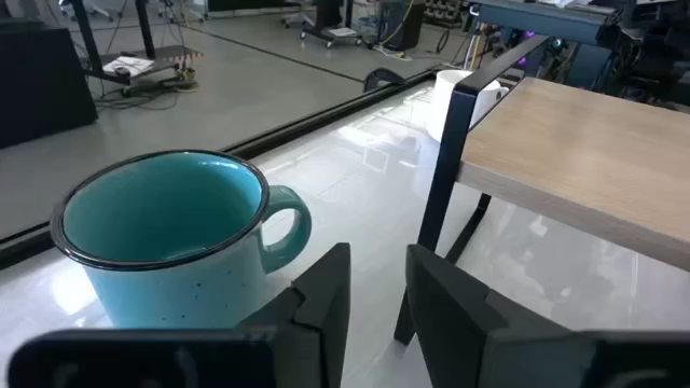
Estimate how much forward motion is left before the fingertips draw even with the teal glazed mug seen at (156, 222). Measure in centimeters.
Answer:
12.3 cm
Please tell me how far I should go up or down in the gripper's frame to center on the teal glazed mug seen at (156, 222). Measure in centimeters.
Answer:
4.3 cm down
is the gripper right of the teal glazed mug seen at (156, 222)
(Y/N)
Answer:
Y
